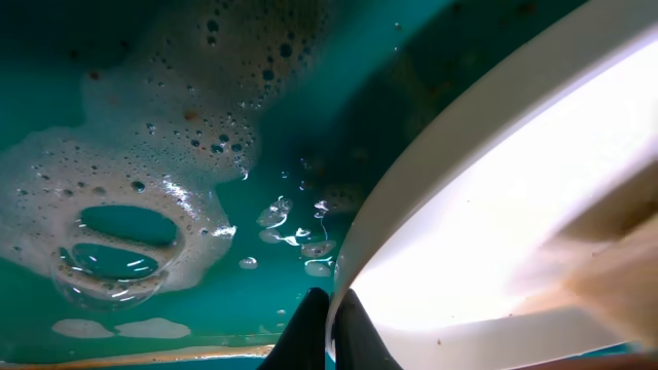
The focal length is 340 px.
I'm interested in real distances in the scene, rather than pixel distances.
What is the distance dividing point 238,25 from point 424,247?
3.34 inches

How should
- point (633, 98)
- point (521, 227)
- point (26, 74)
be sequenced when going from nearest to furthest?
point (26, 74) → point (633, 98) → point (521, 227)

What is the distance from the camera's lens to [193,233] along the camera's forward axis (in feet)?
0.309

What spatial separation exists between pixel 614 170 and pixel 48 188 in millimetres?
156

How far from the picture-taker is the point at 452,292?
13.8 cm

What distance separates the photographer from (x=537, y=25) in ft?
0.215

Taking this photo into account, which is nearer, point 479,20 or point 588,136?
point 479,20

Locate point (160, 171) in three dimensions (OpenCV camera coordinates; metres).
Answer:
(-0.040, -0.004, 0.078)

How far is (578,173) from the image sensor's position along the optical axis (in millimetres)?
100

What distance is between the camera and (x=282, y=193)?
0.090 metres

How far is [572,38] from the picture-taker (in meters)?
0.062

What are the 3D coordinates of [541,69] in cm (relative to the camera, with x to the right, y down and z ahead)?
(4.0, -2.2, 6.3)

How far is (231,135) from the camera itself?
0.239ft

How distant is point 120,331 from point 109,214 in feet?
0.258

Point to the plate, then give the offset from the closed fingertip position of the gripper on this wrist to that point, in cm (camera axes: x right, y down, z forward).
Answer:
(495,206), offset (5.2, -2.8, 0.8)

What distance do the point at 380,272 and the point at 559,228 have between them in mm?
67

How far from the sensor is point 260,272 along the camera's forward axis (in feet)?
0.372

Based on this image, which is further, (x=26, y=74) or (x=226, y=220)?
(x=226, y=220)
